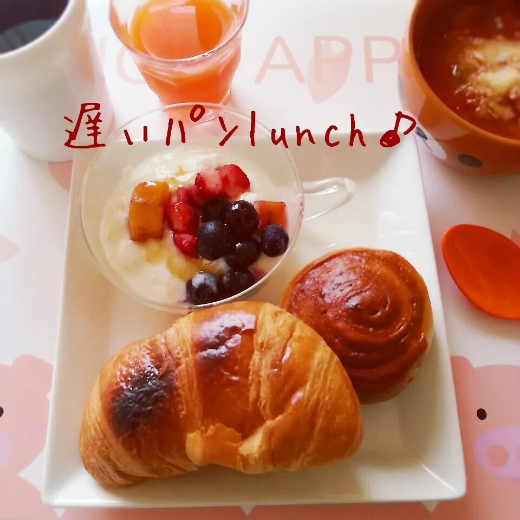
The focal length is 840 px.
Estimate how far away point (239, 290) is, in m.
0.402
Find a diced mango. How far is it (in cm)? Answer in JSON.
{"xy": [145, 221], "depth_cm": 41.5}
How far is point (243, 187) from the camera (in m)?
0.427
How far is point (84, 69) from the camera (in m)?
0.417
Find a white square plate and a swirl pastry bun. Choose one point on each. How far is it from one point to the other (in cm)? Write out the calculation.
White square plate: at (390, 427), depth ≈ 39.6 cm
Swirl pastry bun: at (366, 317), depth ≈ 38.2 cm
Difference in the image plane ≈ 5.4 cm
Depth difference = 39.6 - 38.2 = 1.4 cm
Straight-line distance = √(difference in the image plane² + depth difference²) = √(5.4² + 1.4²) = 5.6 cm
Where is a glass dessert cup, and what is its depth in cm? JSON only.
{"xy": [189, 147], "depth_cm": 45.5}
